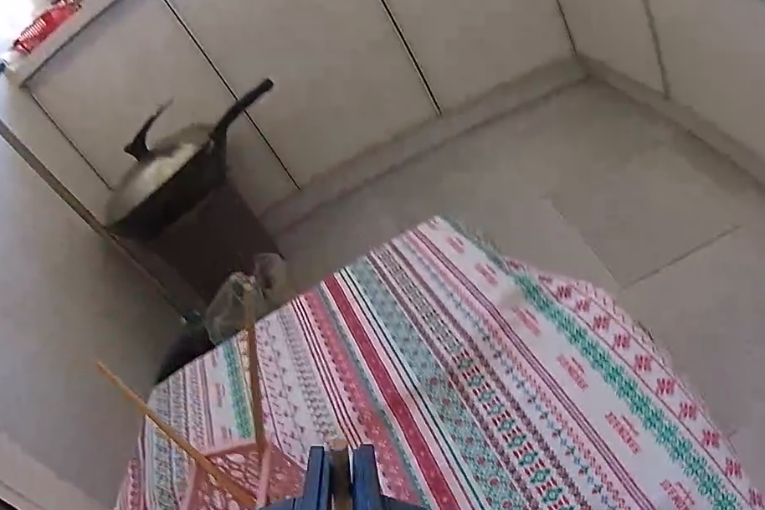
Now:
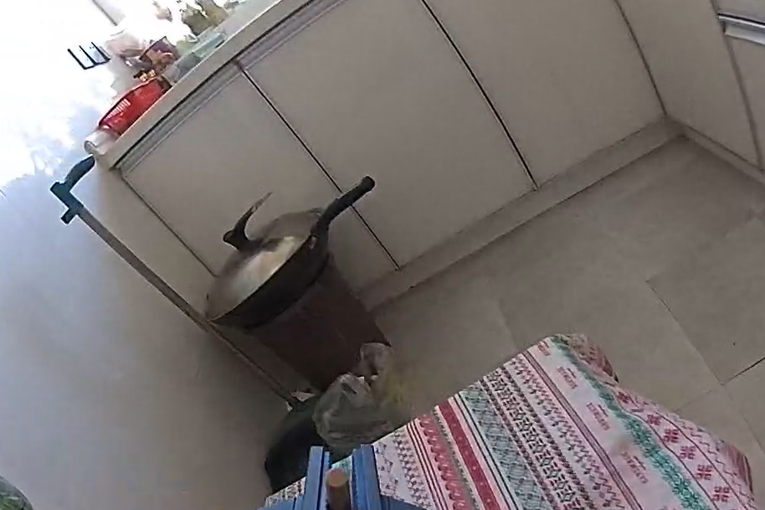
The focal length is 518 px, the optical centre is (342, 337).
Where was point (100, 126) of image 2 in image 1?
[14, 46]
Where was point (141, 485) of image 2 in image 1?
[29, 386]
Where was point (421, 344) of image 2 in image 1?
[317, 260]
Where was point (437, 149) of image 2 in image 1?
[342, 70]
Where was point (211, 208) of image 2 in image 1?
[114, 123]
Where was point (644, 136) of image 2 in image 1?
[551, 72]
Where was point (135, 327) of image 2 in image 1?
[32, 233]
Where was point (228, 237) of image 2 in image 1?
[128, 148]
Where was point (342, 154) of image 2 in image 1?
[247, 70]
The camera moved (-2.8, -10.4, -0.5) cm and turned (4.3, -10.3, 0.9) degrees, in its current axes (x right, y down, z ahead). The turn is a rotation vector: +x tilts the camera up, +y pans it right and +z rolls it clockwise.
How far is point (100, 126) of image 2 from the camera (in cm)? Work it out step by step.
In image 1: (14, 46)
Lens distortion: too large to triangulate
Depth by eye: about 112.9 cm
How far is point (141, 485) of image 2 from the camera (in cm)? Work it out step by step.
In image 1: (29, 386)
Lens distortion: too large to triangulate
Depth by eye: about 78.7 cm
